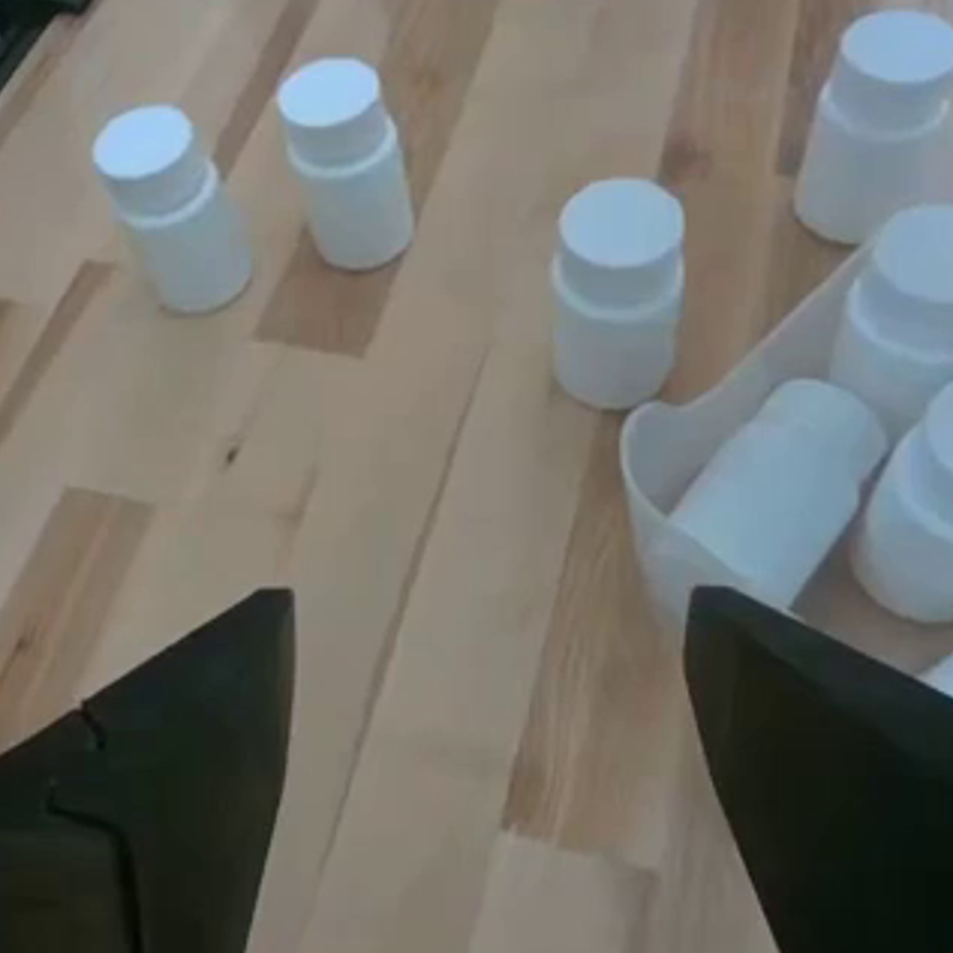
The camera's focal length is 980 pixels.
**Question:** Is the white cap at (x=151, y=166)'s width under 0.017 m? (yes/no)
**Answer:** No

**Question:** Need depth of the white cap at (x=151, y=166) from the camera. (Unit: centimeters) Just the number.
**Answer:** 32.5

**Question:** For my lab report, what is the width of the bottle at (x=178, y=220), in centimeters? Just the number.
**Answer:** 3.7

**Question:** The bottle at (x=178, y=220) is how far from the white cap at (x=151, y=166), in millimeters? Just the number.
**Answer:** 22

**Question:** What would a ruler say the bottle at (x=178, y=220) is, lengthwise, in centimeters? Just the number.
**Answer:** 7.5

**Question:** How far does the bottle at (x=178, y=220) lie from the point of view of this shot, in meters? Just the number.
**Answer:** 0.341

